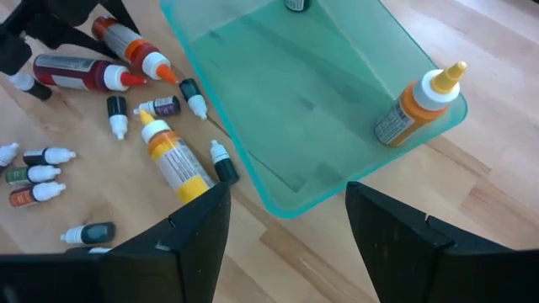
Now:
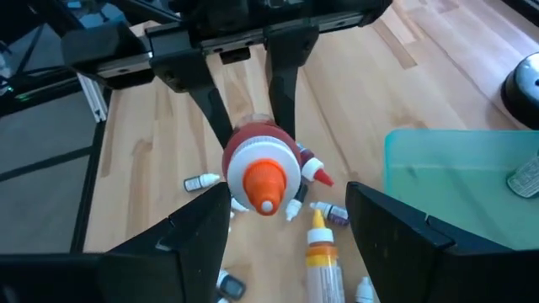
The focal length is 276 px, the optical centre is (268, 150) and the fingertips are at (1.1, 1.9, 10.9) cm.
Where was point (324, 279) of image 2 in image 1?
[173, 162]
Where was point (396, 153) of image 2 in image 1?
[188, 21]
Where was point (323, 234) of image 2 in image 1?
[156, 126]
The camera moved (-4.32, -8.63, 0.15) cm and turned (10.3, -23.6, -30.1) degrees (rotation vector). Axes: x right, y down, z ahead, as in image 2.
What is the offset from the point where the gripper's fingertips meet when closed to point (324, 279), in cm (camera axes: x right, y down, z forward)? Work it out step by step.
Same point in image 1: (173, 162)
Lens distortion: small
Corrected for the turn = (173, 162) rotated by (-10.3, 23.6, 30.1) degrees = (279, 190)
Parallax in y = 190 − 279 = -89 px
Pixels from centre = 190 − 150 = 40 px
Depth = (focal length × move down − pixels from centre × move ahead) ÷ parallax = (276 × (-8.63) − 40 × 0.15) ÷ (-89) = (-2381.88 − 6) ÷ (-89) = -2387.88 ÷ (-89) = 26.8 cm
Right of the camera ≈ 5.6 cm
Down from the camera ≈ 12.7 cm
Offset = (right, down, depth) − fingertips = (5.6, 12.7, 26.8) − (1.1, 1.9, 10.9) = (4.5, 10.8, 15.9) cm
Between the fingers? no
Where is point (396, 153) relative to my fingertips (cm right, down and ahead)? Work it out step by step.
Same point in image 1: (188, 21)
Lens distortion: small
Corrected for the turn = (188, 21) rotated by (-10.3, 23.6, 30.1) degrees = (359, 82)
Parallax in y = 82 − 153 = -71 px
Pixels from centre = 82 − 150 = -68 px
Depth = (focal length × move down − pixels from centre × move ahead) ÷ parallax = (276 × (-8.63) − (-68) × 0.15) ÷ (-71) = (-2381.88 − (-10.2)) ÷ (-71) = -2371.68 ÷ (-71) = 33.4 cm
Right of the camera = (x − centre x) × depth ÷ focal length = (396 − 268) × 33.4 ÷ 276 = 15.5 cm
Down from the camera = (y − centre y) × depth ÷ focal length = (153 − 150) × 33.4 ÷ 276 = 0.4 cm
Offset = (right, down, depth) − fingertips = (15.5, 0.4, 33.4) − (1.1, 1.9, 10.9) = (14.4, -1.5, 22.5) cm
Between the fingers? no
